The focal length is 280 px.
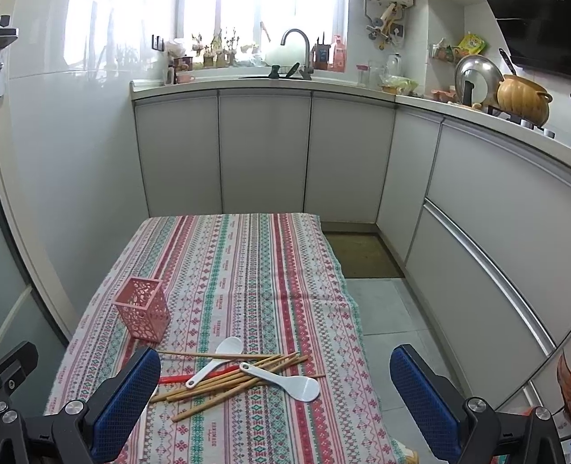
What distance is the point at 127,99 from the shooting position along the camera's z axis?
3.223 feet

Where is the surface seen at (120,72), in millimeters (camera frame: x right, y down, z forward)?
(-680, -709, 872)

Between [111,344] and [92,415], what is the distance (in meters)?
0.498

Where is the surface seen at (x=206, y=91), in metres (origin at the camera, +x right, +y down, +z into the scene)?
(-0.338, -0.631, 1.070)

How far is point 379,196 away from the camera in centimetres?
139.2

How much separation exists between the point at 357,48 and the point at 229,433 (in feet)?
6.441

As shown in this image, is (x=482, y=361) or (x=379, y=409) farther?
(x=482, y=361)

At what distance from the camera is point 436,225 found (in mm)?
890

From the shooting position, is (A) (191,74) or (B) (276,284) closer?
(B) (276,284)

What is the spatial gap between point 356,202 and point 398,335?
0.732 m

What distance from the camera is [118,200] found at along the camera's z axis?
0.998m

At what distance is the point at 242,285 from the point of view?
62.3 centimetres

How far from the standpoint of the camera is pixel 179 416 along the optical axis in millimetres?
331

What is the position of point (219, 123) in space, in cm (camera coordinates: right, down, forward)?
(-29.1, -49.7, 115.1)

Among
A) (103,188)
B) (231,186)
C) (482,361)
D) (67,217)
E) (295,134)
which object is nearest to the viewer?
(482,361)

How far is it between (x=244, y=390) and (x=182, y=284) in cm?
31.4

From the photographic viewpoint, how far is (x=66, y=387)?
12.65 inches

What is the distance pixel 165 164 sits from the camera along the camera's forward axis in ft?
3.994

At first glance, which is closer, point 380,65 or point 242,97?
point 242,97

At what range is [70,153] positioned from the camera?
644 millimetres

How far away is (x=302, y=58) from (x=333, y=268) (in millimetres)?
1283

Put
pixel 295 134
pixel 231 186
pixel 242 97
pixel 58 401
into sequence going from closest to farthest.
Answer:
pixel 58 401, pixel 242 97, pixel 295 134, pixel 231 186

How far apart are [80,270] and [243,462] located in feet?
2.582
